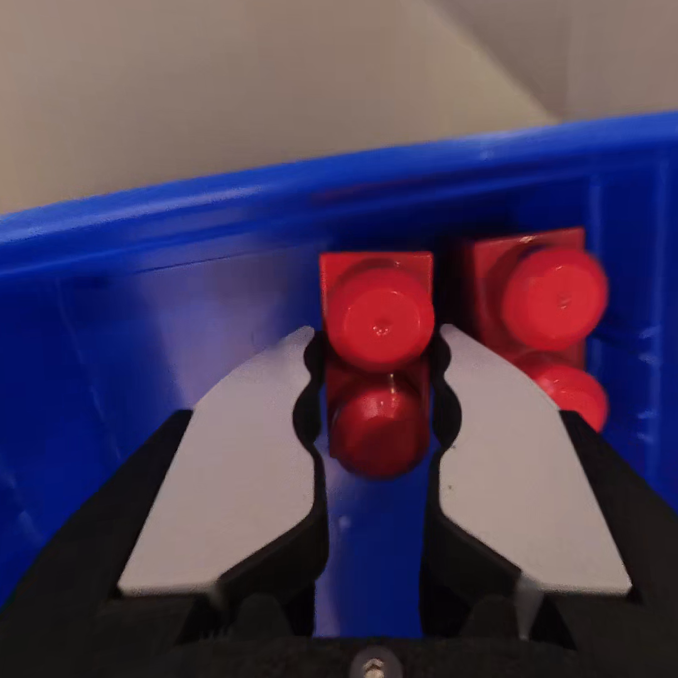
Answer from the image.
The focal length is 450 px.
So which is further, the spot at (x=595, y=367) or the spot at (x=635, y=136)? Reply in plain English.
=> The spot at (x=595, y=367) is farther.
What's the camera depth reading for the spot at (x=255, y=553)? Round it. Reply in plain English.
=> Approximately 7 cm.
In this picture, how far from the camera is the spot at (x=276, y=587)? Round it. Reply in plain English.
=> Somewhere near 7 cm.
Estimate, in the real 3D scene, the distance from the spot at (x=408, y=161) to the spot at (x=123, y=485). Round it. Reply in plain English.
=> About 7 cm.
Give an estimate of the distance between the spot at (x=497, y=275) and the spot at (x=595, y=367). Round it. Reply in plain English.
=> Roughly 5 cm in a straight line.
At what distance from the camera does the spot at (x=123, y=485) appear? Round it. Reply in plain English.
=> 8 cm from the camera.
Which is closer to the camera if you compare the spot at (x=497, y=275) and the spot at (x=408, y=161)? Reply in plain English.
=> The spot at (x=408, y=161) is closest.
